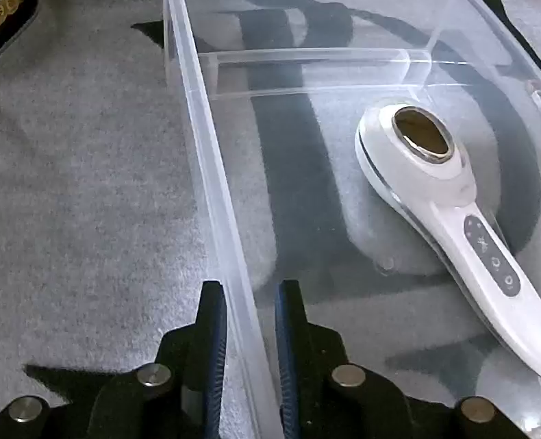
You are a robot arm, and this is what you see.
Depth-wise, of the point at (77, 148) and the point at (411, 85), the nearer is the point at (77, 148).
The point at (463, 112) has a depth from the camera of 24.2 cm.
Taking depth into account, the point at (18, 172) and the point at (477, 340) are 23.0 cm apart.
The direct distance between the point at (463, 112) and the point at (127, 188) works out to 20.5 cm.
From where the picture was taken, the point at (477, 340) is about 17.2 cm away.
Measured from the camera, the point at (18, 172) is 17.7 cm away.
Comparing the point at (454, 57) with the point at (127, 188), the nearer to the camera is the point at (127, 188).
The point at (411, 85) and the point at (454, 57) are 3.4 cm apart.
